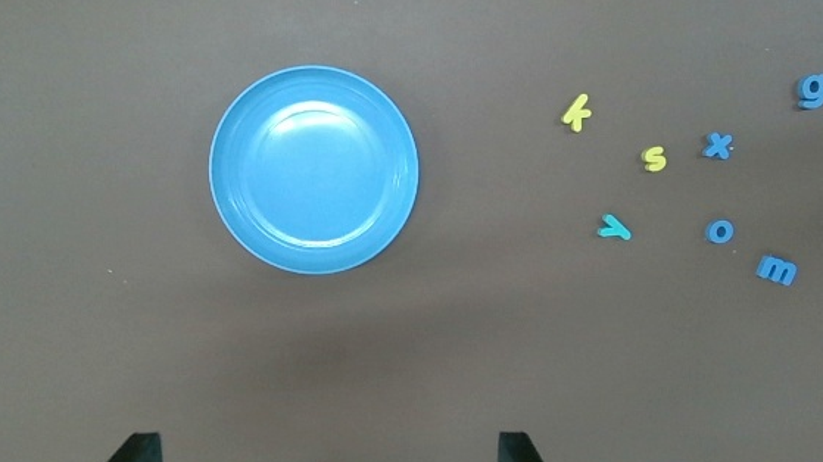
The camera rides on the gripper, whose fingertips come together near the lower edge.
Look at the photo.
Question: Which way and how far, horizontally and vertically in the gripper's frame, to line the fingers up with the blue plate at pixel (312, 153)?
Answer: left by 4.4 centimeters; up by 10.2 centimeters

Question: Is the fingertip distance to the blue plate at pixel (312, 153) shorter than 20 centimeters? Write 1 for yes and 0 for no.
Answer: 0

